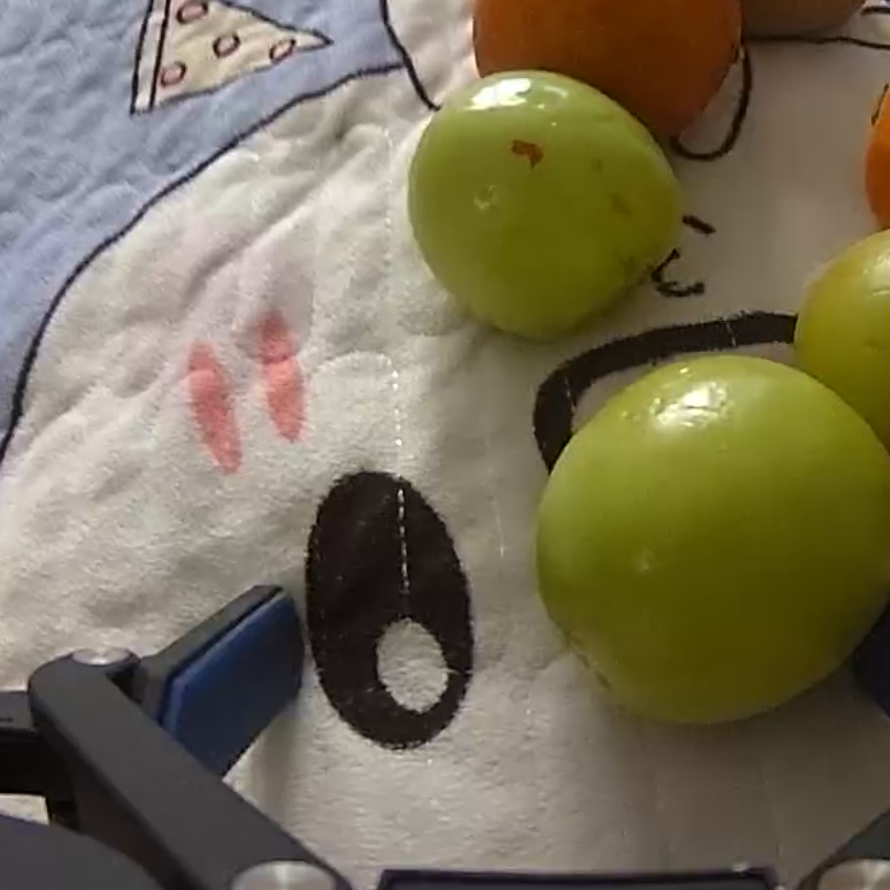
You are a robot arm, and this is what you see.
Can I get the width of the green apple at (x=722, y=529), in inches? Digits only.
2
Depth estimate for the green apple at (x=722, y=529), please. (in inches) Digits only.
5
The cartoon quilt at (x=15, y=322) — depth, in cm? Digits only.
19
